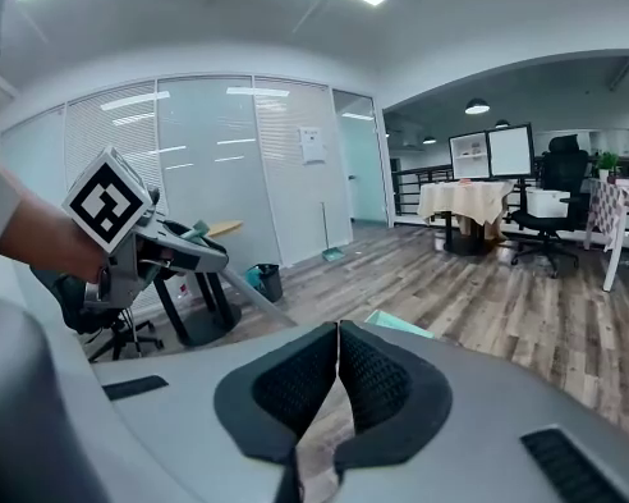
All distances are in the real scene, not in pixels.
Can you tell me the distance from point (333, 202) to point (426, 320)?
196.4 cm

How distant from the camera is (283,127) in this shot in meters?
2.08

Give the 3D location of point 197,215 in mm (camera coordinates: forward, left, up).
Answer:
(1895, 1246, 350)

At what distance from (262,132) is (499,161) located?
246.2cm

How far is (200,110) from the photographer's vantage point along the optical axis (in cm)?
163.4

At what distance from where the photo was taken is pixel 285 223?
2.36 m

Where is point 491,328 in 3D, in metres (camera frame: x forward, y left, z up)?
(0.815, -0.992, -0.480)

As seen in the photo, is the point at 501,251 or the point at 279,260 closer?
the point at 501,251

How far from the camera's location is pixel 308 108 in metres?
2.15

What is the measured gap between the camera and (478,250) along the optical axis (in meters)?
1.66

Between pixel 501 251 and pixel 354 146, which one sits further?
pixel 354 146

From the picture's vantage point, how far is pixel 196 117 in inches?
64.47

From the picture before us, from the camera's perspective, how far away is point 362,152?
3.14 meters

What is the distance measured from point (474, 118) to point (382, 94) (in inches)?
132.78

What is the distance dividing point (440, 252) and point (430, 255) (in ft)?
0.44

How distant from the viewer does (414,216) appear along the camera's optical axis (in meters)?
3.20

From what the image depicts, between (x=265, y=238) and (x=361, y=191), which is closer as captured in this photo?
(x=265, y=238)
